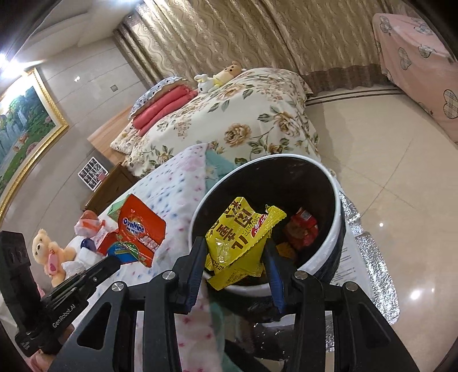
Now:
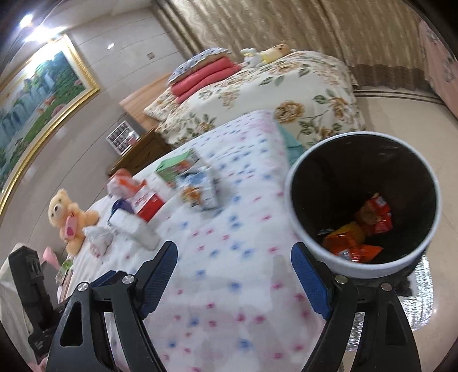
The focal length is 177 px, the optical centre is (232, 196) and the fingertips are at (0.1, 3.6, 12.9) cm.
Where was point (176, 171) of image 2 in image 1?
[120, 215]
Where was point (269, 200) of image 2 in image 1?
[172, 236]
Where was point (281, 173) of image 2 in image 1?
[189, 210]
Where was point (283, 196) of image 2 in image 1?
[185, 230]
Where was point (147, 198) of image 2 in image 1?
[103, 237]
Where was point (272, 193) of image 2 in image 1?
[175, 230]
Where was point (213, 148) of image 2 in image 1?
[151, 189]
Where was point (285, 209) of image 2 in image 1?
[185, 242]
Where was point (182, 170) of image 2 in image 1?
[123, 214]
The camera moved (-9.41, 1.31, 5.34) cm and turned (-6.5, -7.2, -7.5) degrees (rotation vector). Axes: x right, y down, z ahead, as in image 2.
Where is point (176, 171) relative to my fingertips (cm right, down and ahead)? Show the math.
In image 1: (120, 215)
Lens distortion: too large to triangulate
Estimated depth ≈ 27.7 cm
Right of the camera ≈ -9.2 cm
Down from the camera ≈ -4.0 cm
From the fingertips = (right, down, depth) - fingertips = (-9.2, -4.0, 27.7) - (0.1, 3.6, 12.9) = (-9.3, -7.6, 14.8) cm
Between the fingers? no
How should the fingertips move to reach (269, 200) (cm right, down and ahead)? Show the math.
In image 1: (172, 236)
Lens distortion: too large to triangulate
Estimated depth ≈ 18.1 cm
Right of the camera = (x - centre x) × depth / focal length = (269 - 232) × 18.1 / 177 = 3.8 cm
Down from the camera = (y - centre y) × depth / focal length = (200 - 196) × 18.1 / 177 = 0.4 cm
From the fingertips = (right, down, depth) - fingertips = (3.8, 0.4, 18.1) - (0.1, 3.6, 12.9) = (3.7, -3.2, 5.2) cm
Between the fingers? no
